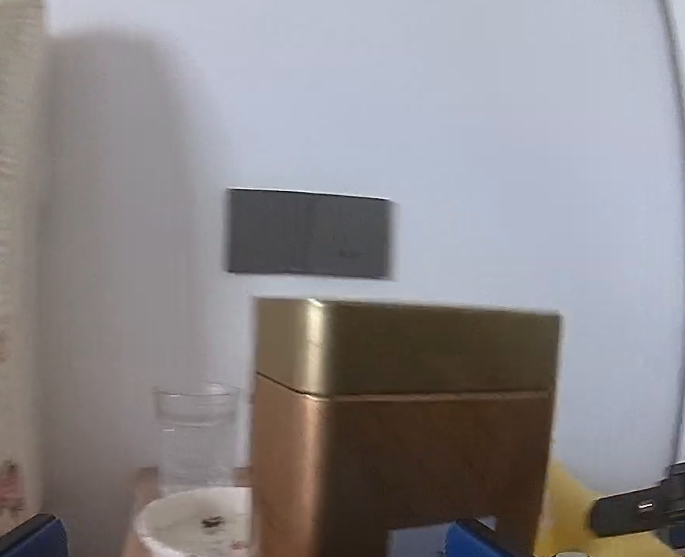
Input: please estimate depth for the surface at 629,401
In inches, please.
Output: It's 27.4 inches away.
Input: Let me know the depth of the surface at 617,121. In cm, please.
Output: It's about 71.0 centimetres away.
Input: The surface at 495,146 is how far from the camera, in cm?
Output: Close to 66.5 centimetres.
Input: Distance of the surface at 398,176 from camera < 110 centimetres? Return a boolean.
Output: true
